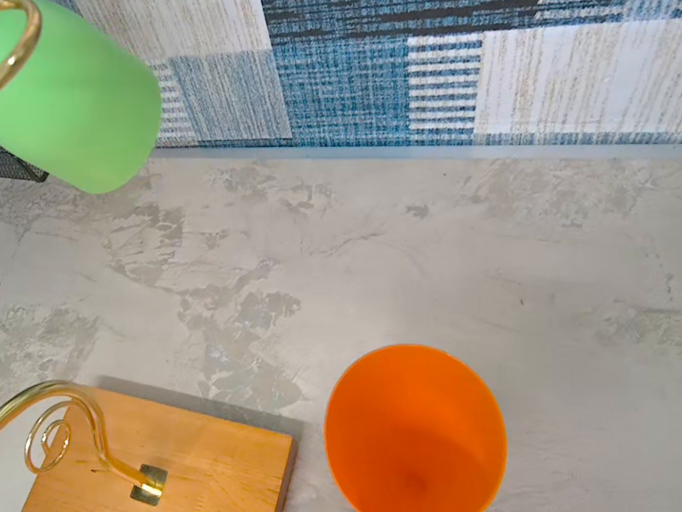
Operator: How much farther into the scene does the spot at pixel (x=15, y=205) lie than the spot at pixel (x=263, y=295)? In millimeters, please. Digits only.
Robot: 132
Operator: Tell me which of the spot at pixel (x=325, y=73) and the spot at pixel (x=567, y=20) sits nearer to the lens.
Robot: spot at pixel (x=567, y=20)
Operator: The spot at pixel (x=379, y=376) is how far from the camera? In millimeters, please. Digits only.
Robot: 271
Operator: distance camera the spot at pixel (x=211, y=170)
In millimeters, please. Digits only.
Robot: 601
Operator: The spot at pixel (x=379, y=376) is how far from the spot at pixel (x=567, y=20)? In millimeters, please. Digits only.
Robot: 371
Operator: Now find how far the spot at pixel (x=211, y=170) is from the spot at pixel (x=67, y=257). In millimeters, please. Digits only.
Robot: 197
